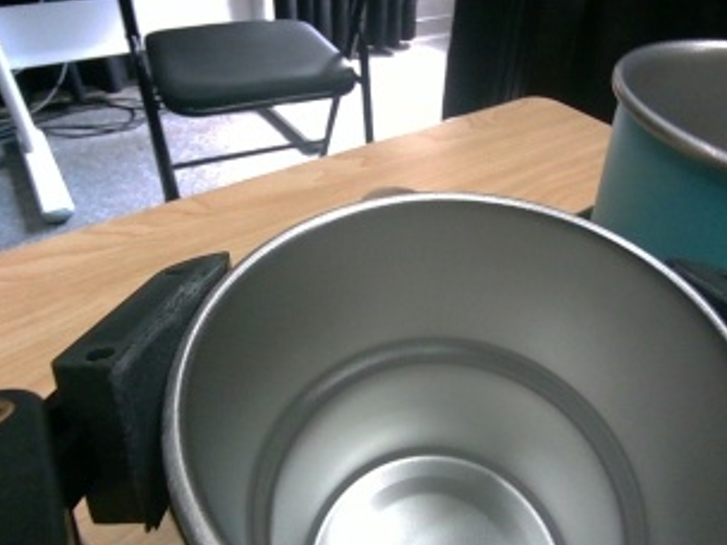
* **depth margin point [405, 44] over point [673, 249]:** 2.31 meters.
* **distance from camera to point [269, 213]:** 0.34 meters.
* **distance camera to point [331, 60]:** 1.03 meters.
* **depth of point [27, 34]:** 1.42 meters.
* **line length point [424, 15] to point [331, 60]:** 1.68 meters.
